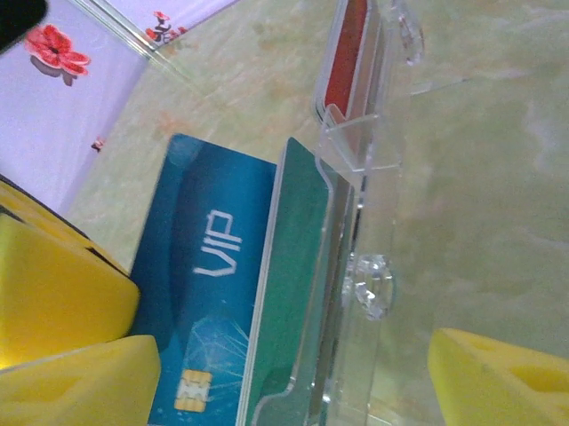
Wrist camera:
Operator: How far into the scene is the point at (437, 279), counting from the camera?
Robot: About 16.9 centimetres.
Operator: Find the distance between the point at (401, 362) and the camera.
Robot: About 16.3 centimetres.
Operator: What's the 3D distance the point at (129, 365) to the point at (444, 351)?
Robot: About 7.5 centimetres.
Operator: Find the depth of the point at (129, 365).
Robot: About 7.9 centimetres.
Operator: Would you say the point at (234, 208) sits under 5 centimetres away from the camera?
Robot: No.
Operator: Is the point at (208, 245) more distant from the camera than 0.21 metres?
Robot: No.
